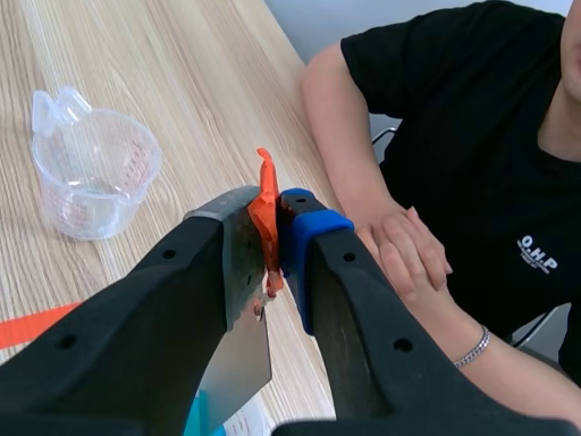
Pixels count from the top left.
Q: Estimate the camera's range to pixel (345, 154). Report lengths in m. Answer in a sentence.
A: From where the picture was taken, pixel (345, 154) is about 0.58 m away.
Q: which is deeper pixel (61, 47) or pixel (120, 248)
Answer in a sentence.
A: Of pixel (61, 47) and pixel (120, 248), the one farther from the camera is pixel (61, 47).
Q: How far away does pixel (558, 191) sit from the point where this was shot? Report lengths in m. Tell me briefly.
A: The camera is separated from pixel (558, 191) by 0.51 m.
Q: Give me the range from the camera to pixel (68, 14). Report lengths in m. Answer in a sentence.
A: As far as I can tell, pixel (68, 14) is 0.55 m from the camera.
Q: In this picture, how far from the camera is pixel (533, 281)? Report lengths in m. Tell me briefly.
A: Looking through the camera, pixel (533, 281) is about 0.56 m away.
